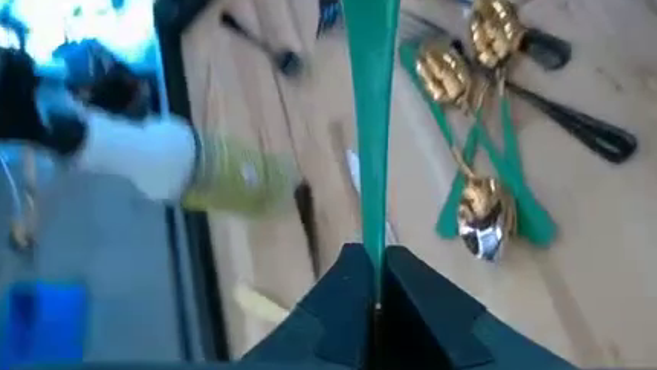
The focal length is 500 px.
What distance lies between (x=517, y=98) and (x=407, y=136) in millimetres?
93

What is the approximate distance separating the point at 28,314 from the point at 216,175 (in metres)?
2.50

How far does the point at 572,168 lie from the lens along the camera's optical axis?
31.7 centimetres

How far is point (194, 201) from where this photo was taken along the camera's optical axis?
41.6 cm

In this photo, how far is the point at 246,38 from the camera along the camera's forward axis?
1.939 feet

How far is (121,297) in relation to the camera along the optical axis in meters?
2.20

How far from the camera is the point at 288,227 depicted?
47.9 centimetres

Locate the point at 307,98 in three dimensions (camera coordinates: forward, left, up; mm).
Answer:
(498, 21, 87)

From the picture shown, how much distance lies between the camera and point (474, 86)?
372 mm

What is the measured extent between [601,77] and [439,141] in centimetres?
11.9

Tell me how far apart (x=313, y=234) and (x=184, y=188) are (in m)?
0.12

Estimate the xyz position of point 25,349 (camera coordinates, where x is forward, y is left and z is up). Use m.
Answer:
(2.295, 1.417, -0.766)

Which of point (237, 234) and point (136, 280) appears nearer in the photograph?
point (237, 234)

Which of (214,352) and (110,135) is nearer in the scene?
(110,135)

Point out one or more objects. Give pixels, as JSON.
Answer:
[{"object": "green handle", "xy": [370, 236]}]

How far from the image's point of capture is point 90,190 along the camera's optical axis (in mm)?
2671

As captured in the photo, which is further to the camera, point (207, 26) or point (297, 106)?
point (207, 26)

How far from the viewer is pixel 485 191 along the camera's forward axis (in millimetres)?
340
